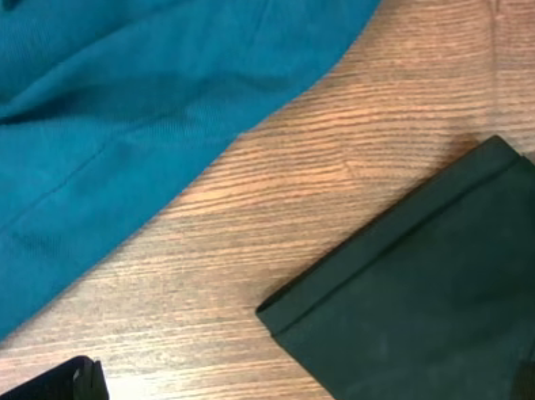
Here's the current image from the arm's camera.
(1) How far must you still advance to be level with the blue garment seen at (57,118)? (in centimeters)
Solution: ~13.5 cm.
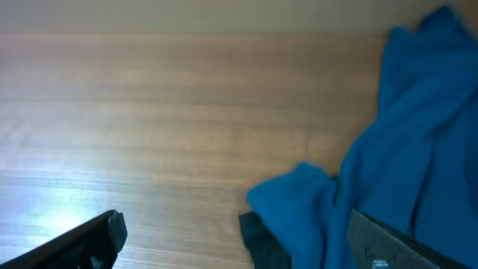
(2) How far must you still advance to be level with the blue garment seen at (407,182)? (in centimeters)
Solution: ~18.6 cm.
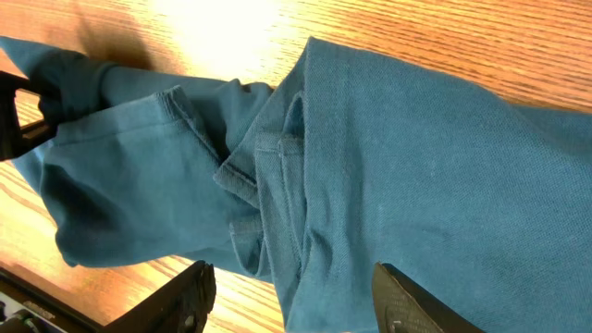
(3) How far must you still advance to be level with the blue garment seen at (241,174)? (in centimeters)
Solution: ~10.4 cm.
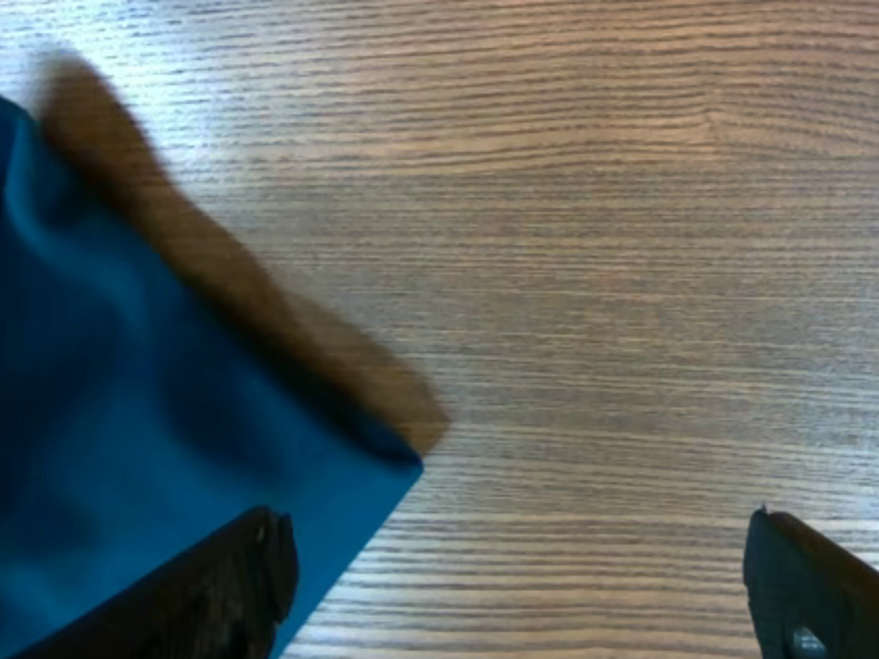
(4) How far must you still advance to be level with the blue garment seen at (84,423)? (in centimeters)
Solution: ~12.0 cm.
